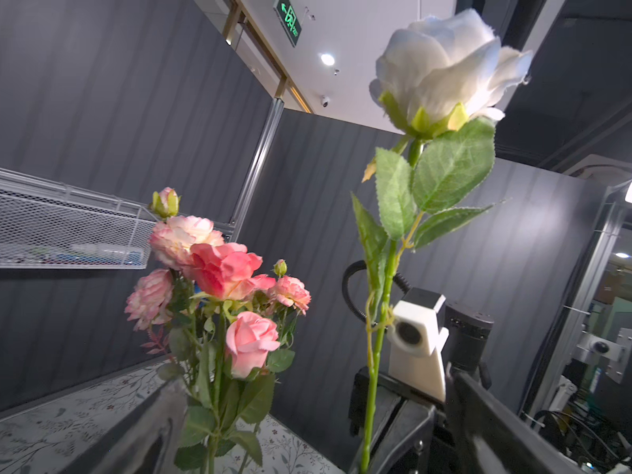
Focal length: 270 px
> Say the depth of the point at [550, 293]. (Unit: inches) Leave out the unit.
26.7
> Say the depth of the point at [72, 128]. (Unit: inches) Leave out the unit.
20.2
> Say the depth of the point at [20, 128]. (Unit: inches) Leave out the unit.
17.9
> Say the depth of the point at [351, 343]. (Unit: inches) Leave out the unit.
32.8
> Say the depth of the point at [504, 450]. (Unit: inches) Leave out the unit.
2.6
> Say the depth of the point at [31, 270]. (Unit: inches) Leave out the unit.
21.1
